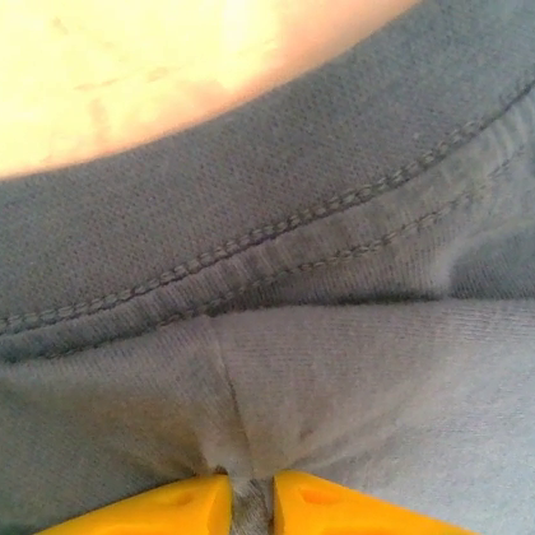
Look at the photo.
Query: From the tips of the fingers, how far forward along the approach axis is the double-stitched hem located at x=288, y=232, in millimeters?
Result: 8 mm from the fingertips.
